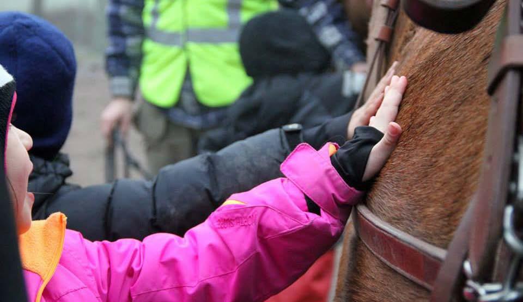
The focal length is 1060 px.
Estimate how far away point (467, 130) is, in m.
1.077
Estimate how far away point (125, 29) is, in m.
2.747
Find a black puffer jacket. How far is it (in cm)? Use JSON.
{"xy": [170, 186], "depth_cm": 152.7}
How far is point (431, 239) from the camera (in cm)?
107.4
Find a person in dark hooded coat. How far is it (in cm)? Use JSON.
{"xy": [283, 80], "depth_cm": 234.8}
